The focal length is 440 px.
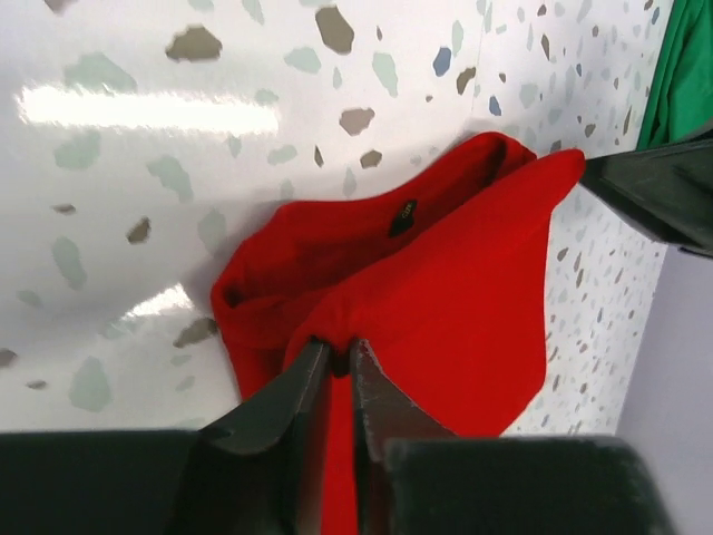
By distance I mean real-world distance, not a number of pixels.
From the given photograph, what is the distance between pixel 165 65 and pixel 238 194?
51 mm

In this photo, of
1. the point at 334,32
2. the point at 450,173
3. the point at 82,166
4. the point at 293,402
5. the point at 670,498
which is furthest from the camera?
the point at 670,498

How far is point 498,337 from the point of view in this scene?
0.311m

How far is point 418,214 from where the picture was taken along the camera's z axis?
0.771ft

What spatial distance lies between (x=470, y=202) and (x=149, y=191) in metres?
0.144

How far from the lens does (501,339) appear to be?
31.5 centimetres

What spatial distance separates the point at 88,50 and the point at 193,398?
5.24 inches

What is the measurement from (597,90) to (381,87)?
241mm

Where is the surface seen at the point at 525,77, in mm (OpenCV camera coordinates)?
(105, -126, 280)

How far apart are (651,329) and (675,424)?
0.515ft

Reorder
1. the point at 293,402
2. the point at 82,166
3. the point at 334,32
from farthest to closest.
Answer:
the point at 334,32 > the point at 82,166 > the point at 293,402

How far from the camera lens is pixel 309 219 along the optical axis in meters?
0.193

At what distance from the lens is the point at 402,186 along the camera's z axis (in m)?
0.230

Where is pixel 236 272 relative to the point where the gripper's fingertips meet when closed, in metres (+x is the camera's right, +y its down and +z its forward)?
(-0.042, -0.024, 0.025)

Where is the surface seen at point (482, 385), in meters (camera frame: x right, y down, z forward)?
(0.087, 0.083, 0.315)

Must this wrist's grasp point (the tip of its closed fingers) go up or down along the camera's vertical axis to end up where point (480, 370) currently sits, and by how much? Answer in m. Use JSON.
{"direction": "down", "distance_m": 0.046}

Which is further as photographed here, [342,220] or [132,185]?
[342,220]

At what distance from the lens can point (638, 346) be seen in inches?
25.89

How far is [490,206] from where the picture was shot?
0.699 feet

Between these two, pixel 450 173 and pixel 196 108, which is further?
pixel 450 173

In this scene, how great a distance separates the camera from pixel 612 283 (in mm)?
499

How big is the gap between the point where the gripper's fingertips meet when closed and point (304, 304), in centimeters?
2.6

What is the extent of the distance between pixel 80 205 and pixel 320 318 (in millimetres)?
86

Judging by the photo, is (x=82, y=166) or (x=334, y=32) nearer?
(x=82, y=166)

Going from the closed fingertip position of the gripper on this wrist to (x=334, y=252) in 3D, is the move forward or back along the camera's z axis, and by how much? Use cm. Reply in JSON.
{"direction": "forward", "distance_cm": 5.9}

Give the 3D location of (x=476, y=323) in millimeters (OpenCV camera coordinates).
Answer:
(75, 35, 289)

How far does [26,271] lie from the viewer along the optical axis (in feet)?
0.440
